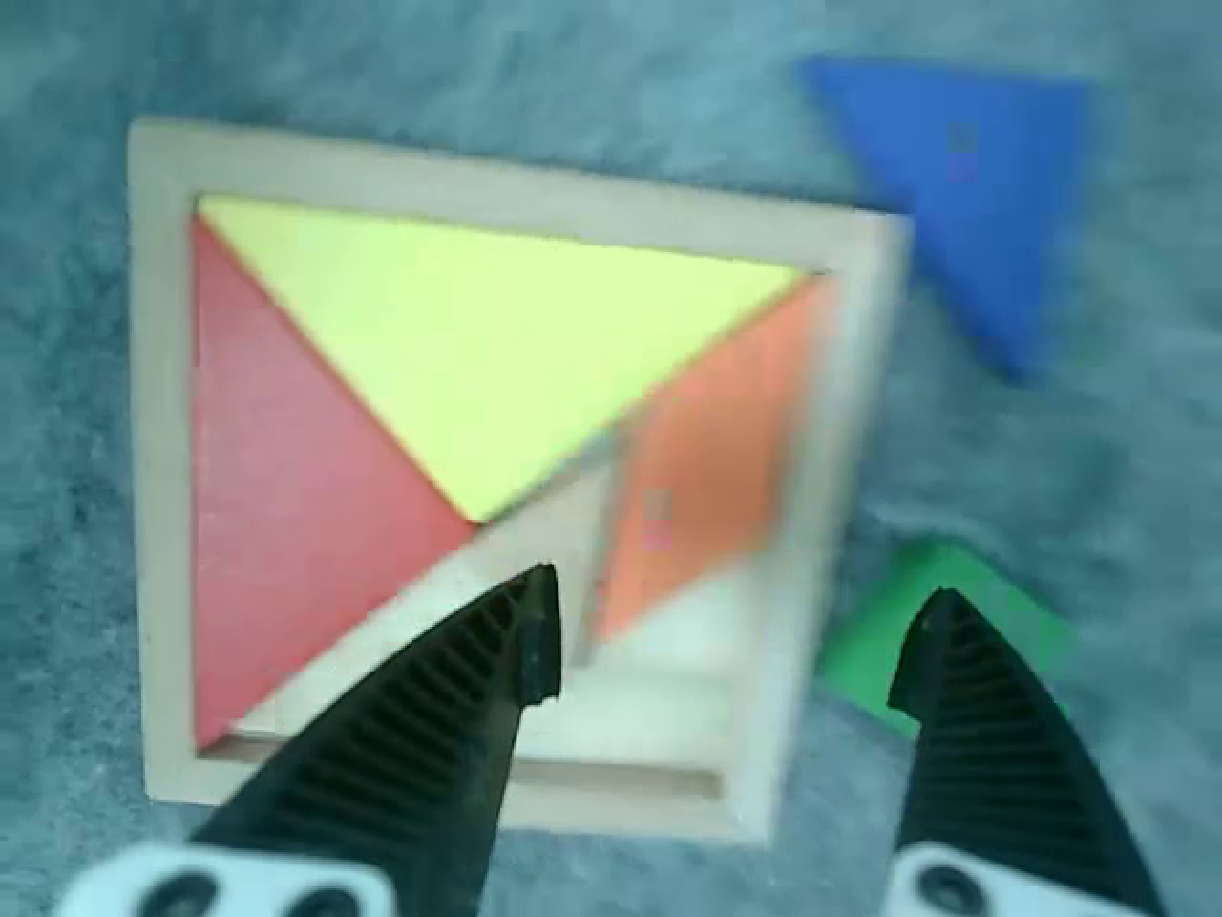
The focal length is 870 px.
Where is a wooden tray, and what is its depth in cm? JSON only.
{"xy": [165, 478], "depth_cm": 16.2}
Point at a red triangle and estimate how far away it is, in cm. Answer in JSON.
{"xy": [289, 495], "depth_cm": 16.2}
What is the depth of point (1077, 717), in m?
0.18
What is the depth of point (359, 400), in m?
0.16
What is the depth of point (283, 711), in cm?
17.6
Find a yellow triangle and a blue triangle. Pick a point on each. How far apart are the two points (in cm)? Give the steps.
Yellow triangle: pixel (506, 342), depth ≈ 15.8 cm
Blue triangle: pixel (976, 172), depth ≈ 15.2 cm
Difference across the image ≈ 8.7 cm
Depth difference = 15.8 - 15.2 = 0.6 cm
Total distance = √(difference across the image² + depth difference²) = √(8.7² + 0.6²) = 8.7 cm
